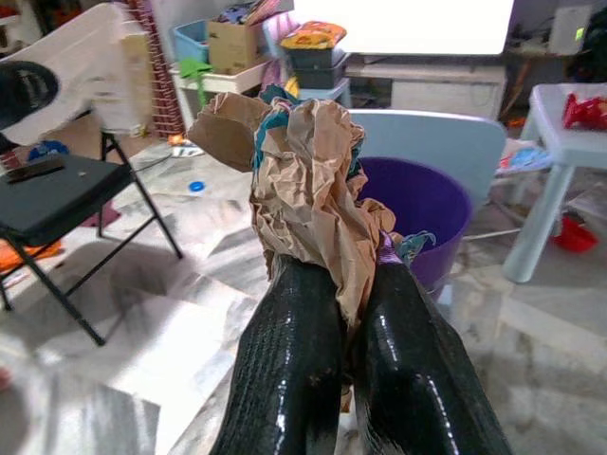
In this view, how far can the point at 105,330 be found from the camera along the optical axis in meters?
1.18

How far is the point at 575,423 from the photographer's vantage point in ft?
2.82

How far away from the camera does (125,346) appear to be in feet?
3.71

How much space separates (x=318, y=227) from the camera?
7.0cm

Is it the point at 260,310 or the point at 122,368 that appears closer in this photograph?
the point at 260,310

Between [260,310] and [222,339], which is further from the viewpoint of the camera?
[222,339]

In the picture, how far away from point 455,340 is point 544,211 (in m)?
1.17

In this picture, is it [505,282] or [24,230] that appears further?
[505,282]

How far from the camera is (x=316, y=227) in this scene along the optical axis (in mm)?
70

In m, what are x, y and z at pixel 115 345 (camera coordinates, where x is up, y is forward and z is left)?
(-0.370, 1.137, 0.544)

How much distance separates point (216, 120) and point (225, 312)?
1.15 metres

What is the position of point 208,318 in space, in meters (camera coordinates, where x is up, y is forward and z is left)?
(-0.300, 1.186, 0.283)

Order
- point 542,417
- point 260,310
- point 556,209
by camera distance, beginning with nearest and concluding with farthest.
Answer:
point 260,310 < point 542,417 < point 556,209

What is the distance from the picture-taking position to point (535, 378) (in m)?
0.94

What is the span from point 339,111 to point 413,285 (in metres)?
0.04

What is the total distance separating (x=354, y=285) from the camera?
0.07 meters

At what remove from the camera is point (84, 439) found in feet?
3.05

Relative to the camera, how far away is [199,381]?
3.331ft

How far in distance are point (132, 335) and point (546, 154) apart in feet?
4.16

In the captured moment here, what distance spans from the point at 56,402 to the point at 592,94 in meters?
1.76

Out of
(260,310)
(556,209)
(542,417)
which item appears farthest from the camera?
(556,209)

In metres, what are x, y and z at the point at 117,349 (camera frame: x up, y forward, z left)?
(-0.376, 1.124, 0.532)

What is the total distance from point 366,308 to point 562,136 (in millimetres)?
1157
